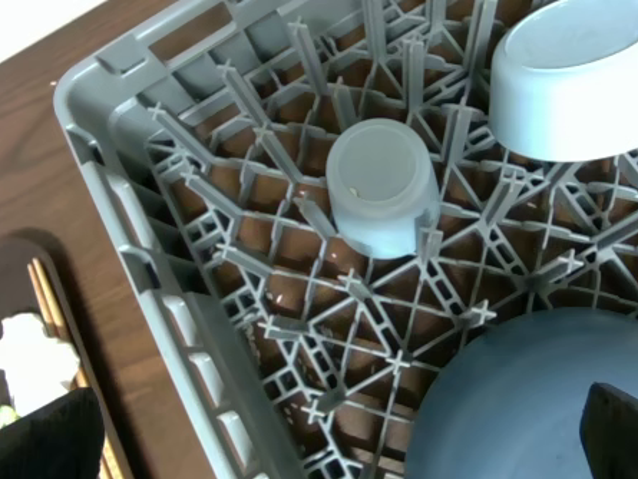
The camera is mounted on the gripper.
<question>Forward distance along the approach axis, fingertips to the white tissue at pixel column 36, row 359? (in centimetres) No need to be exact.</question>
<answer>Roughly 22 centimetres</answer>
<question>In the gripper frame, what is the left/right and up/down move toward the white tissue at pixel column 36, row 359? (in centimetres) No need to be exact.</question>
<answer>Left by 24 centimetres, down by 15 centimetres</answer>
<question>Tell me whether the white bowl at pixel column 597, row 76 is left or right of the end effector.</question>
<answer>Right</answer>
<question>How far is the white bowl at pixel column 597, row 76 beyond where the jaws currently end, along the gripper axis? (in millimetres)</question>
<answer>Roughly 180 millimetres</answer>
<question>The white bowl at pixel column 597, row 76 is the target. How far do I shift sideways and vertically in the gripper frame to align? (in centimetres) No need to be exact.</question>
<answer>Right by 13 centimetres, up by 6 centimetres</answer>
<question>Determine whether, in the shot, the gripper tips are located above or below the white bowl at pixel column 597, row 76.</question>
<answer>Below</answer>
